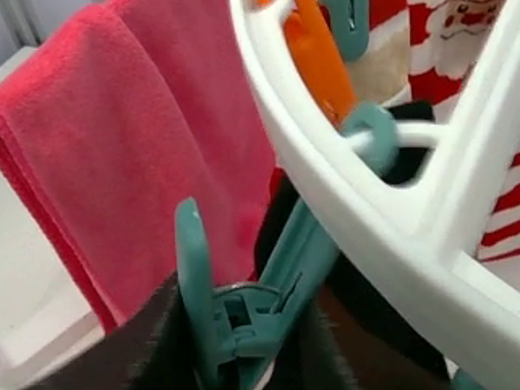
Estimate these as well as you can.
Query: Which direction and how far sideways to align the fingertips with the teal clip at pixel (255,298)? Tell me briefly.
Result: 0.1 inches right, roughly.
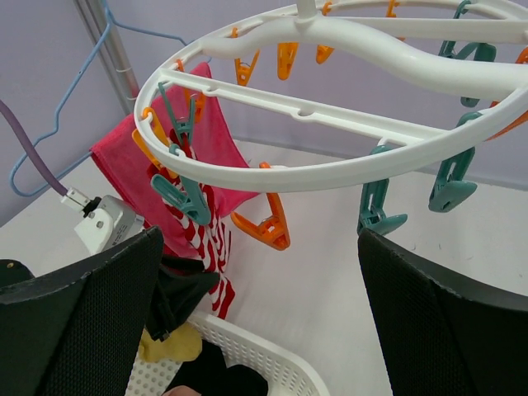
Query: Which direction and how far sideways to align the fingertips with the magenta-pink cloth at pixel (124,157)? Tell me briefly.
Result: 7.2 inches left, roughly.
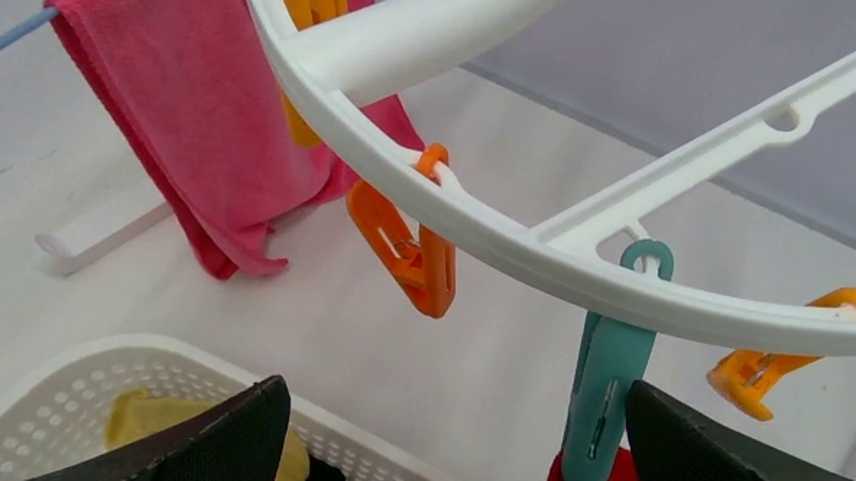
Query: Which direction and how far sideways to align the fingertips with the teal clip at pixel (600,396)? Tell me briefly.
Result: 1.4 inches right, roughly.
